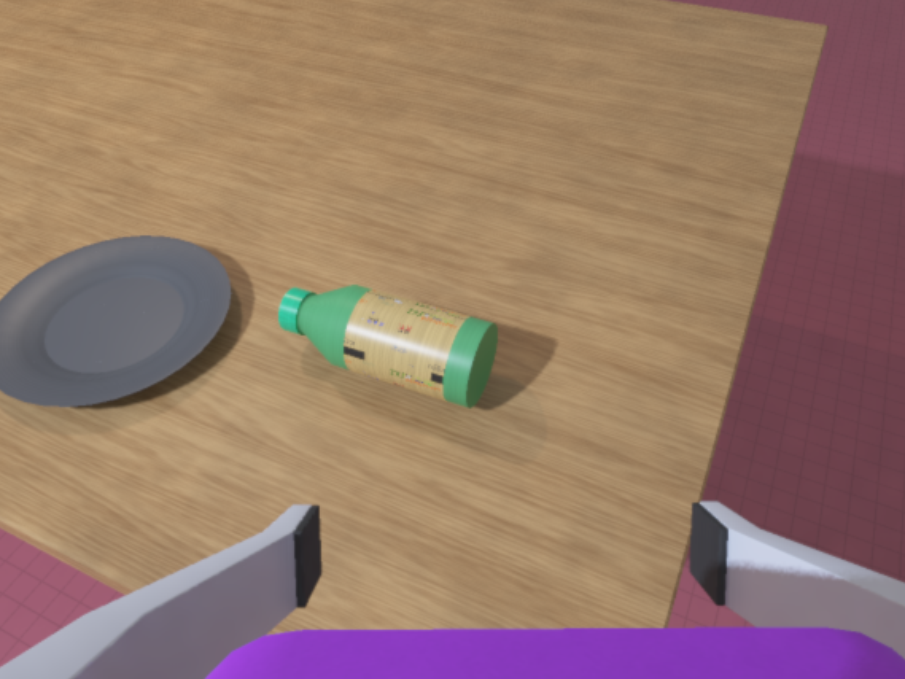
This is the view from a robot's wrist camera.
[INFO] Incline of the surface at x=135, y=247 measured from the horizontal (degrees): 13
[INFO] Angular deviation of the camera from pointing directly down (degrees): 43
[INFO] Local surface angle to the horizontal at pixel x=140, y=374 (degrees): 16
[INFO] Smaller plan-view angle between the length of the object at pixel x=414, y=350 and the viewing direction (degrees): 65
